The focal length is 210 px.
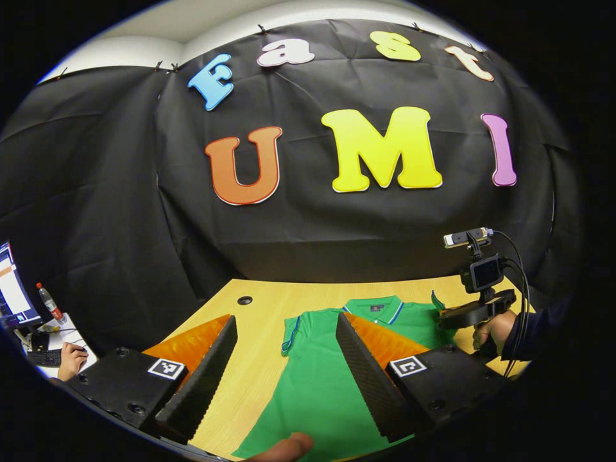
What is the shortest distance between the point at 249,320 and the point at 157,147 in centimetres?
77.7

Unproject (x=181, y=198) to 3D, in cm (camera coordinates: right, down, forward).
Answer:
(-46.1, -13.9, 64.1)

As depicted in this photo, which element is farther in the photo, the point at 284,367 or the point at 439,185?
the point at 439,185

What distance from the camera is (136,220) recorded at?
1.788 feet

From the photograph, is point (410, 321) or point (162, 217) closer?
point (410, 321)

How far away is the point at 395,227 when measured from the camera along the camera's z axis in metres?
0.595

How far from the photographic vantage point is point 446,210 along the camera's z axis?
0.550 metres

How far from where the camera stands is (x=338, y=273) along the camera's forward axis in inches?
27.30

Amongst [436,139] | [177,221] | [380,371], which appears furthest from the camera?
[177,221]

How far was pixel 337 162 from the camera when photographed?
0.581m

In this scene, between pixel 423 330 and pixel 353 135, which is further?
pixel 353 135

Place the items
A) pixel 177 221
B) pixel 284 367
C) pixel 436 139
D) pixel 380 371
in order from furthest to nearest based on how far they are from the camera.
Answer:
pixel 177 221 → pixel 436 139 → pixel 284 367 → pixel 380 371

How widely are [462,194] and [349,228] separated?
16.27 inches

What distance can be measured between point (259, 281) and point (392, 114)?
0.817 metres

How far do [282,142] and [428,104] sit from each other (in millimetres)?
525

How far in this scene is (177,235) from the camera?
698mm

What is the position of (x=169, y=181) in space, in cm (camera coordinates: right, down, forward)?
(-50.5, -21.4, 61.3)

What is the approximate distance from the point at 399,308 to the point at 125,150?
1062 mm

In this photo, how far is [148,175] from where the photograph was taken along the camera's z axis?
567 millimetres

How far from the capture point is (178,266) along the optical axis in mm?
710

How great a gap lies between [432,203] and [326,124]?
1.403 feet

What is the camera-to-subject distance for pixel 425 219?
0.571 metres

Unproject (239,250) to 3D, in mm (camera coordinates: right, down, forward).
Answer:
(-250, 81, 712)
